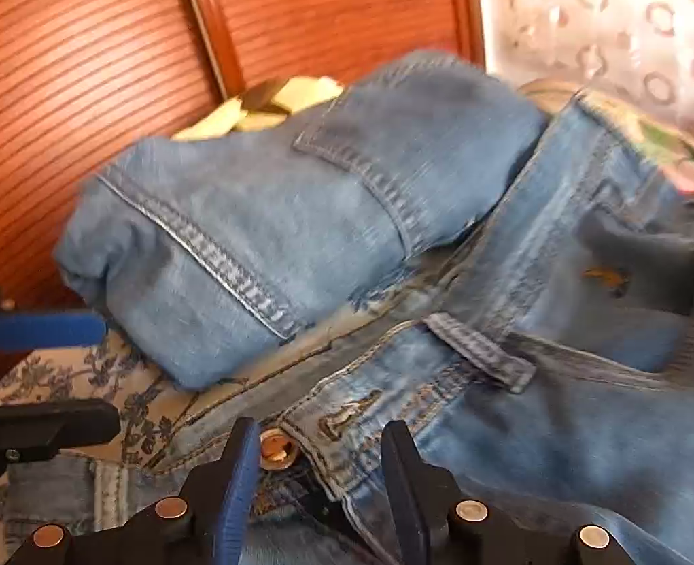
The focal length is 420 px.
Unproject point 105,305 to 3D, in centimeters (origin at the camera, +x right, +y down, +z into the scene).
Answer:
(-12.8, 1.0, 19.7)

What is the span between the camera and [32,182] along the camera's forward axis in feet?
1.702

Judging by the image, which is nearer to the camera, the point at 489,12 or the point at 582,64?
the point at 582,64

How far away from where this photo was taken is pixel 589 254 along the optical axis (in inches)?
7.19

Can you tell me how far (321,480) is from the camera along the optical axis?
12.1cm

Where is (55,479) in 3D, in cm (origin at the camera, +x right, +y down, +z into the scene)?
(-10.4, 6.8, 11.0)

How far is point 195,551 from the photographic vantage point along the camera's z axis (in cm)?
6.1

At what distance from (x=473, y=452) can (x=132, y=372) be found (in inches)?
6.76

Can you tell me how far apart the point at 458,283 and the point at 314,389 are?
8.2cm

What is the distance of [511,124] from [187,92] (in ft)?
2.041

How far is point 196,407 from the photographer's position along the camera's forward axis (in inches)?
6.86

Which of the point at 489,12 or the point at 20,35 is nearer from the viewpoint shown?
the point at 20,35

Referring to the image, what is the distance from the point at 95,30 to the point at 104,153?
216 mm

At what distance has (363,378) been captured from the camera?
0.513ft

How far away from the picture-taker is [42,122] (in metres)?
0.493

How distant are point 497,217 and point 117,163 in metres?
0.199

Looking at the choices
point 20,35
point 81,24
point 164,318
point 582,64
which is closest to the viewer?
point 164,318

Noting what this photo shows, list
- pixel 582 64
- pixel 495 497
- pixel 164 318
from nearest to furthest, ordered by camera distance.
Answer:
pixel 495 497 → pixel 164 318 → pixel 582 64

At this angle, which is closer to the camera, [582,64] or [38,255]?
[38,255]

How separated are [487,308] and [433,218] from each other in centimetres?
4.6

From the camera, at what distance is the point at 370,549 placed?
0.104 meters

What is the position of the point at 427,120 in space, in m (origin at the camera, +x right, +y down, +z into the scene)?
(0.042, -0.083, 0.199)

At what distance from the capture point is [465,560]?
6.1 centimetres
